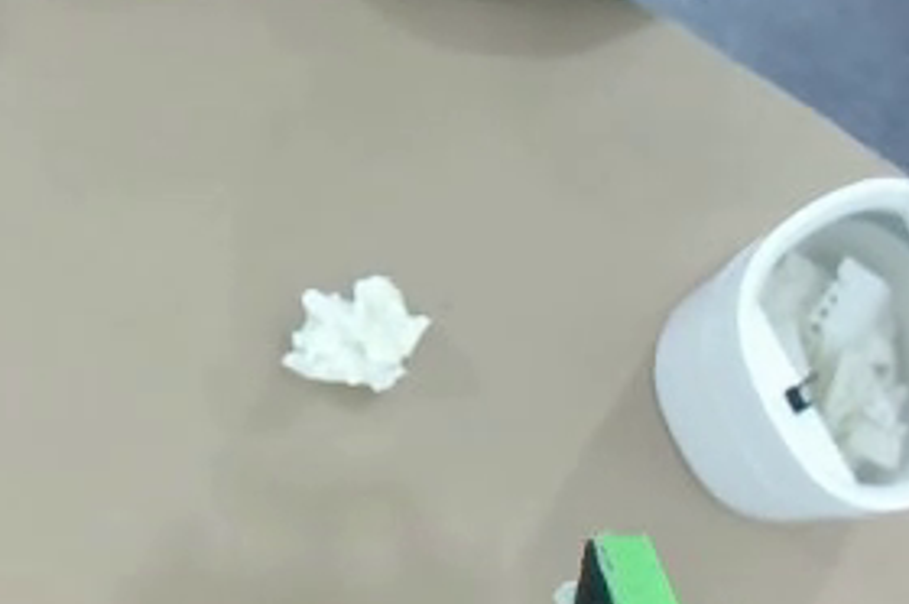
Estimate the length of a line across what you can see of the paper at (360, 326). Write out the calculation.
Physical size ≈ 5.6 cm
Endpoints: (342, 386), (376, 277)
Size in the image = sqrt((376 - 342)^2 + (386 - 277)^2) = 114 px
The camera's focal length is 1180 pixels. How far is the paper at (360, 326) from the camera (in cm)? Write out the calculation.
Distance from the camera = focal length * physical size / size in the image = 1180 * 5.6 / 114 = 58.0 cm
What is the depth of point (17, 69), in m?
0.621
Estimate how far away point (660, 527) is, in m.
0.573
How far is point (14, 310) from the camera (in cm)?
59.4
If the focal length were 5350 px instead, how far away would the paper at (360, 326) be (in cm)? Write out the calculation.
Distance from the camera = focal length * physical size / size in the image = 5350 * 5.6 / 114 = 262.8 cm
